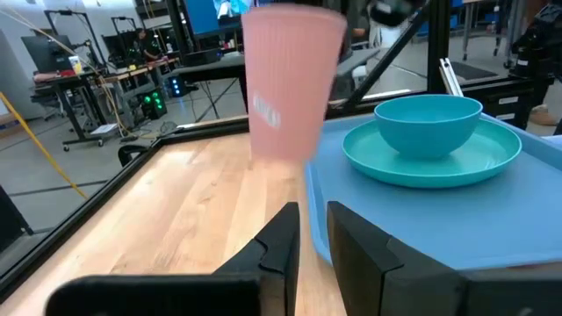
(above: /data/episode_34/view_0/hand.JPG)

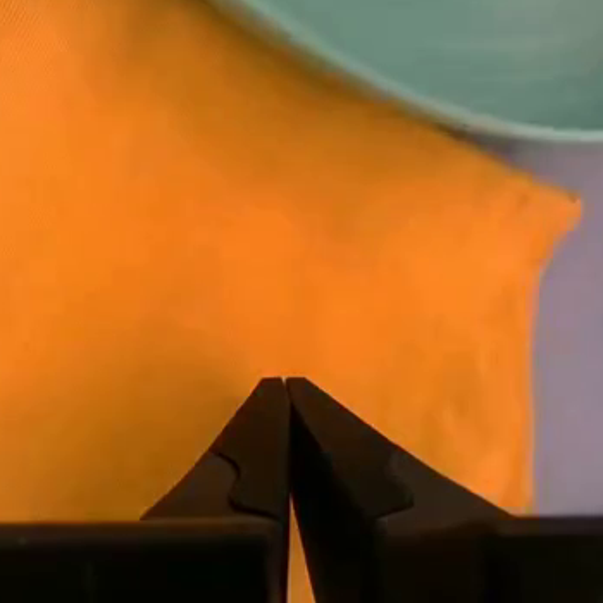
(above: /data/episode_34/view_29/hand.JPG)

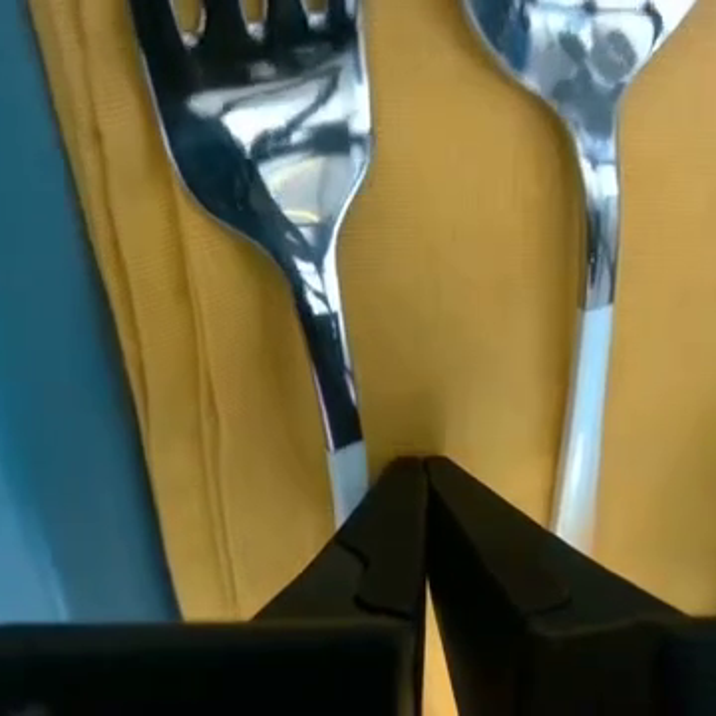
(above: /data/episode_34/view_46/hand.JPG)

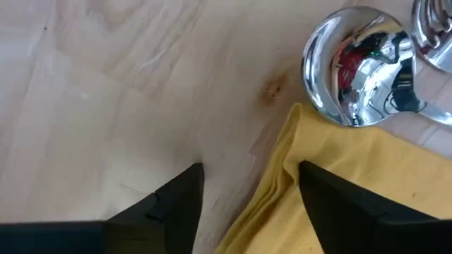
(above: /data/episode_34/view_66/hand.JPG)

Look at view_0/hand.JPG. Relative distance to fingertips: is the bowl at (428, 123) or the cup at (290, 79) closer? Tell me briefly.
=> Should be the cup.
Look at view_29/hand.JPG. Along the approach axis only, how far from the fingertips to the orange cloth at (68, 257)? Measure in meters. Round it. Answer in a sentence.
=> That'd be 0.01 meters.
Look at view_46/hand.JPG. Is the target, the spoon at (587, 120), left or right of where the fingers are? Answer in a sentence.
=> Pretty sure it's right.
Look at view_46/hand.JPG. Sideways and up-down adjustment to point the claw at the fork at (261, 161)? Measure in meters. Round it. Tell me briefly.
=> Just 0.02 meters to the left and 0.05 meters up.
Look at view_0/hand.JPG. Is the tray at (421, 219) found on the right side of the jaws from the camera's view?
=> Yes.
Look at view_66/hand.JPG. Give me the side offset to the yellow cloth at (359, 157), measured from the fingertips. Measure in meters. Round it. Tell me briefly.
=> Just about 0.05 meters to the right.
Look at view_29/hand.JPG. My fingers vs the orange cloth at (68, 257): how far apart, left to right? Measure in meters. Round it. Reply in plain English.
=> Roughly 0.04 meters to the left for the orange cloth at (68, 257).
